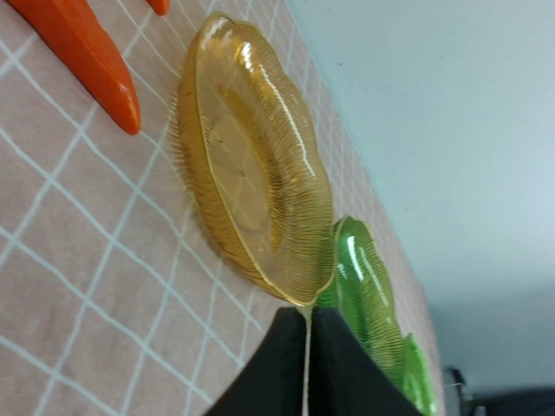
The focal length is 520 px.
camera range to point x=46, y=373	9.2 inches
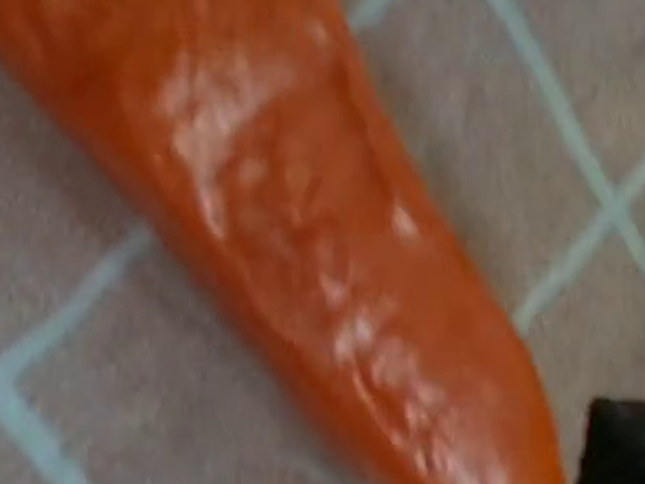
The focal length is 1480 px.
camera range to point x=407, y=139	7.6 inches
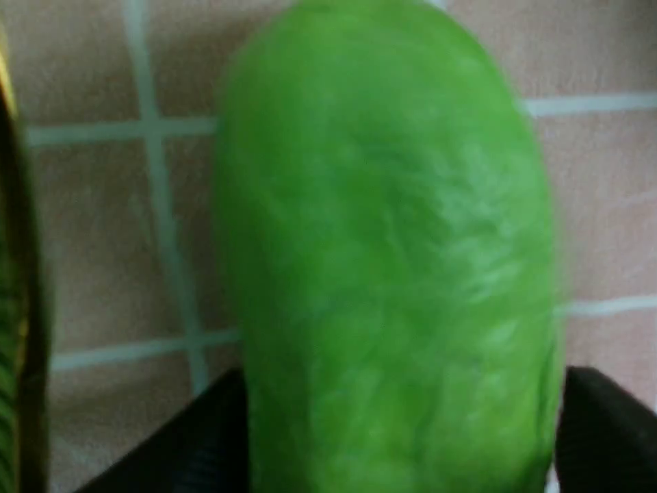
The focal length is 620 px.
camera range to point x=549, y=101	4.5 inches
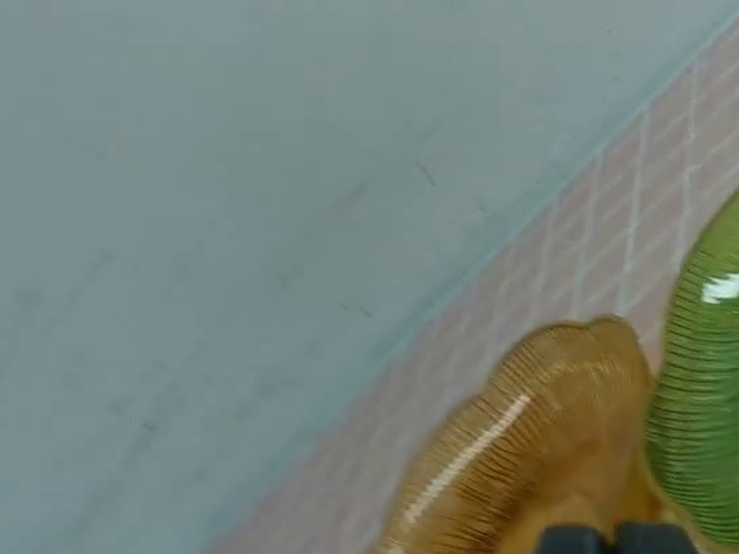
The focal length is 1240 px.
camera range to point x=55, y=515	44.5 inches
